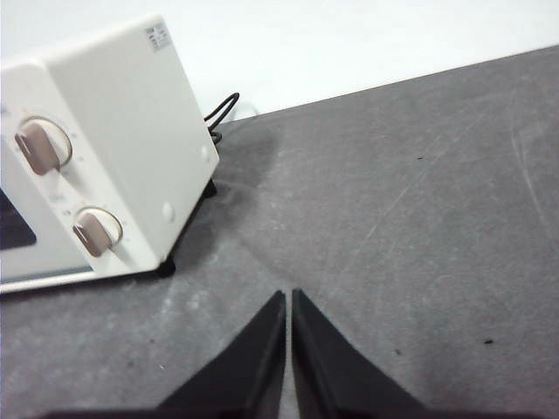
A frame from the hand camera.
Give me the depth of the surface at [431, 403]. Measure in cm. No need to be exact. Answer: The depth is 21cm.
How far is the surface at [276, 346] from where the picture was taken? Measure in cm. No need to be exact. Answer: The depth is 9cm.
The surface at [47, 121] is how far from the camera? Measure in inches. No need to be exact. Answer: Close to 10in.
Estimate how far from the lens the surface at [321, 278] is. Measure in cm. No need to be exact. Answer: Depth: 32cm.
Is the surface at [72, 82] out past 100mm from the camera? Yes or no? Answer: yes
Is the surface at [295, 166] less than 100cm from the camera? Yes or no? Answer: yes
